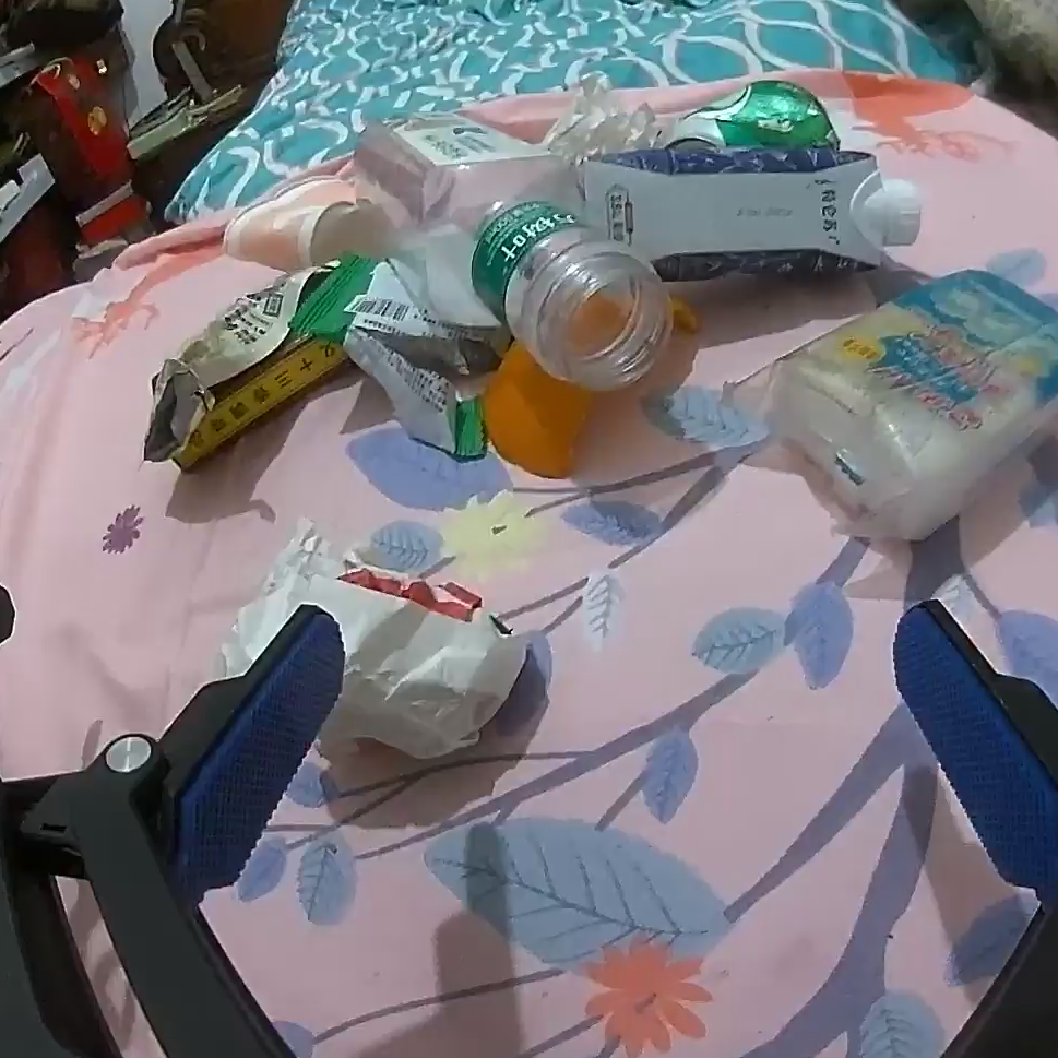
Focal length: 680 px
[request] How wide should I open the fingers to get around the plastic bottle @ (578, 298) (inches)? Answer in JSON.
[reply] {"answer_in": 1.4}
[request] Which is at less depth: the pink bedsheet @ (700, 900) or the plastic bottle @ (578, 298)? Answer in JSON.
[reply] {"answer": "pink bedsheet"}
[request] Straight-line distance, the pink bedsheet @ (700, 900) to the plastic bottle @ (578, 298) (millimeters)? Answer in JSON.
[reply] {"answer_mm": 150}
